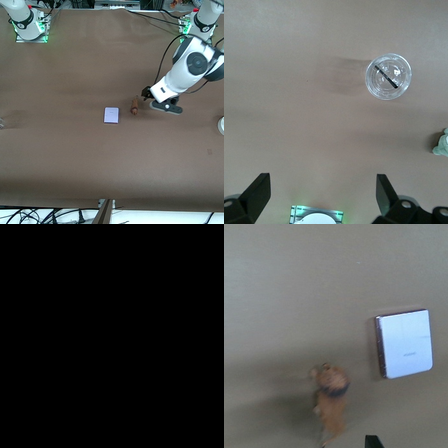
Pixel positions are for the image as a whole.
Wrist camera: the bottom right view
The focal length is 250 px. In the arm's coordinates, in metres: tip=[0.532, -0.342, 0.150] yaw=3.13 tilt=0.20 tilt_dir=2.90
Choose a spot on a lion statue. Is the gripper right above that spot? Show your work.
Lion statue: at (331, 402)
Spot straight below the gripper: (275, 379)
Offset right in the picture ~ 0.062 m
Offset up in the picture ~ -0.021 m
Picture right, in the arm's axes = (cos(yaw), sin(yaw)) = (cos(3.13), sin(3.13)) = (-1.000, 0.012)
Picture up, in the arm's axes = (-sin(yaw), cos(yaw)) = (-0.012, -1.000)
Move = offset right * picture right + offset up * picture up = 0.062 * (-1.000, 0.012) + (-0.021) * (-0.012, -1.000) = (-0.062, 0.022) m
Goal = tip + move = (0.532, -0.342) + (-0.062, 0.022) = (0.470, -0.320) m
Length of the move = sqrt((-0.062)**2 + 0.022**2) = 0.066 m
Lined up (within 0.02 m)? 0.066 >= 0.02, so no
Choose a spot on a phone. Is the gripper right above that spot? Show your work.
Phone: at (404, 344)
Spot straight below the gripper: (275, 379)
Offset right in the picture ~ 0.171 m
Offset up in the picture ~ 0.039 m
Picture right, in the arm's axes = (cos(yaw), sin(yaw)) = (cos(3.13), sin(3.13)) = (-1.000, 0.012)
Picture up, in the arm's axes = (-sin(yaw), cos(yaw)) = (-0.012, -1.000)
Move = offset right * picture right + offset up * picture up = 0.171 * (-1.000, 0.012) + 0.039 * (-0.012, -1.000) = (-0.171, -0.037) m
Goal = tip + move = (0.532, -0.342) + (-0.171, -0.037) = (0.361, -0.379) m
Length of the move = sqrt((-0.171)**2 + (-0.037)**2) = 0.175 m
Lined up (within 0.02 m)? 0.175 >= 0.02, so no
